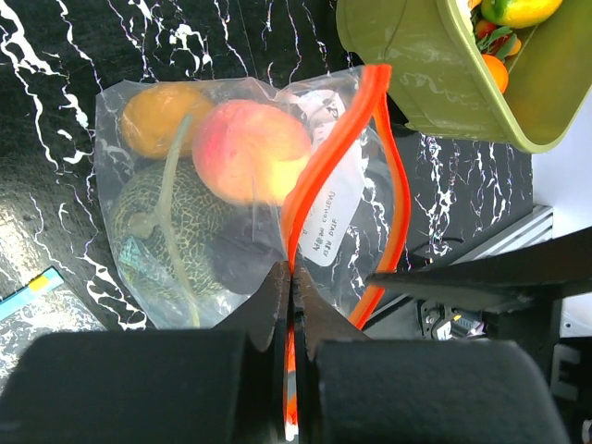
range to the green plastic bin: 364 mm
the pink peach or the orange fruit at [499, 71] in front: The pink peach
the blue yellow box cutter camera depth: 321 mm
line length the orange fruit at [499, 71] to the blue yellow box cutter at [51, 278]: 536 mm
